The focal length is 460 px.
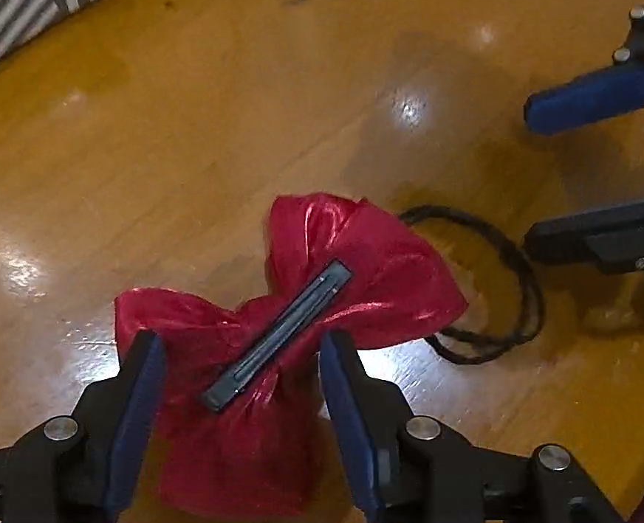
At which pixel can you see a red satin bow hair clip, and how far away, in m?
(363, 277), 0.129 m

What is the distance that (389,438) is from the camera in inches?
3.21

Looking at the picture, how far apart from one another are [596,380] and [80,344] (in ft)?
0.644

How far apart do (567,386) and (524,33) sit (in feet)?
0.558

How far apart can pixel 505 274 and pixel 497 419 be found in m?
0.053

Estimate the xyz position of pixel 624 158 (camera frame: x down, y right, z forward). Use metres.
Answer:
(-0.048, 0.160, 0.194)

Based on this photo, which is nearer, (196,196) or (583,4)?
(196,196)

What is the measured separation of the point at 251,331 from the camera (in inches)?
4.93

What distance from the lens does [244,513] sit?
0.383 feet

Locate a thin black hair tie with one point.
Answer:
(504, 321)

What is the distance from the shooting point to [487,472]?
0.254ft

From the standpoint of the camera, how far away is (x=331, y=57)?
0.169 meters

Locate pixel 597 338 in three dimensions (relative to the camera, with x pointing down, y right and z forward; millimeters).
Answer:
(34, 118, 166)

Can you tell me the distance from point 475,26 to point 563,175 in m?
0.082

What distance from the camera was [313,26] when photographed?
0.172m

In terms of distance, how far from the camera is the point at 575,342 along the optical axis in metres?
0.163

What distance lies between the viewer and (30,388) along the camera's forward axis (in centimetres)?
12.0

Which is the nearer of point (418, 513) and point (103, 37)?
point (418, 513)

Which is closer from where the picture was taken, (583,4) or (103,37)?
(103,37)
